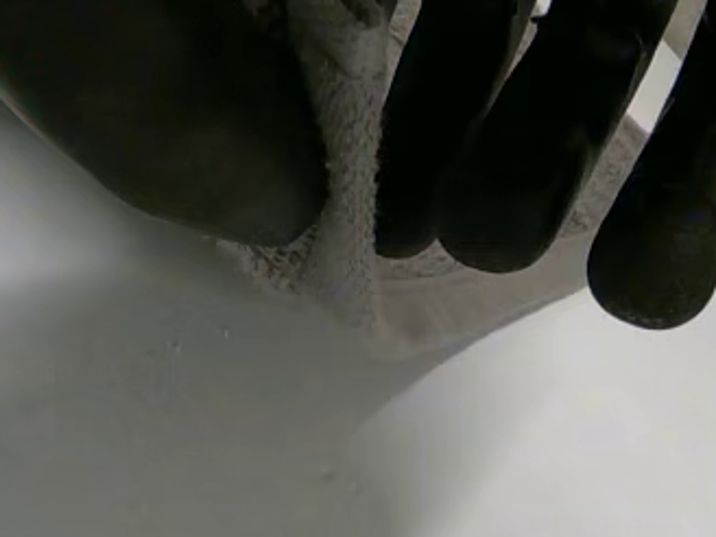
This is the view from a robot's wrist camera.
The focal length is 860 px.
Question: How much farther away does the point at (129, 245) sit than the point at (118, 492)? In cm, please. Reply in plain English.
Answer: That's about 3.9 cm.

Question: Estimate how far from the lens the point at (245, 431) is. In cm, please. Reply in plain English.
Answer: About 17.8 cm.

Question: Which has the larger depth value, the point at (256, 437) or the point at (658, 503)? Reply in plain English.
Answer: Farther: the point at (658, 503)

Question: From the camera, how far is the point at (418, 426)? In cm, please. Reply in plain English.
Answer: It's 21.1 cm away.

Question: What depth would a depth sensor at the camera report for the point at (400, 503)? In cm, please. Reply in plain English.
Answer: I'd estimate 19.2 cm.

